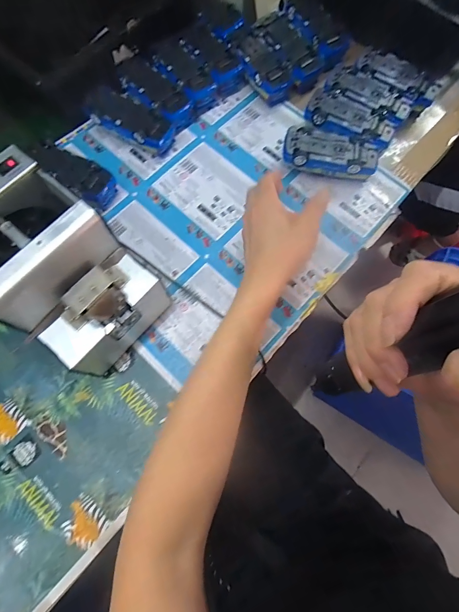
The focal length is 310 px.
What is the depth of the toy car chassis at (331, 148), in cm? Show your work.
Endpoints: (283, 140), (375, 171)
Real span ≈ 13.8 cm
Span in pixels = √((375 - 283)² + (171 - 140)²) = 97 px
Depth = focal length · real span / span in pixels = 310 · 13.8 / 97 = 44.1 cm
